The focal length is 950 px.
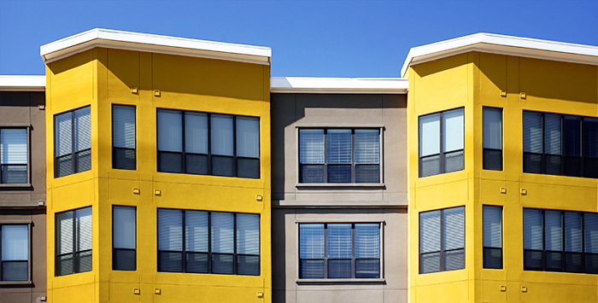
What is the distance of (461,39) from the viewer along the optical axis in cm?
2995

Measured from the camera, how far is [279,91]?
31688mm

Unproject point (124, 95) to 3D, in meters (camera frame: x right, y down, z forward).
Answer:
(-5.39, -1.74, 29.27)

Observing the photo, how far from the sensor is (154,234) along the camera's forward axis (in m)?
28.9

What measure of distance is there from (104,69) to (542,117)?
45.9ft

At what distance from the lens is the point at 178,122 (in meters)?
30.0

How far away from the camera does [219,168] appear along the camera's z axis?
99.4 feet

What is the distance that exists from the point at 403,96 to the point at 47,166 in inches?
468

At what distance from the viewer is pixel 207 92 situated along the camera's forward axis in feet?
99.9

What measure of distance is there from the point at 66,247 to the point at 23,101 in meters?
5.23

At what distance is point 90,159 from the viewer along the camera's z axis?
28812 mm

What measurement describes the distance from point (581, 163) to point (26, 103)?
18.1m

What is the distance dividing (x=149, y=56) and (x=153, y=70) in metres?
0.45

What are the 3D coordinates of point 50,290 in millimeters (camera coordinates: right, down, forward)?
(-7604, 4266, 29078)

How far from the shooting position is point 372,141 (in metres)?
31.8

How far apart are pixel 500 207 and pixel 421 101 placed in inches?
171

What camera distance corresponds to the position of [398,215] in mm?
31234

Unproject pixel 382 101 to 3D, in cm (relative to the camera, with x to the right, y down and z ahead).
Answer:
(281, -167, 3200)
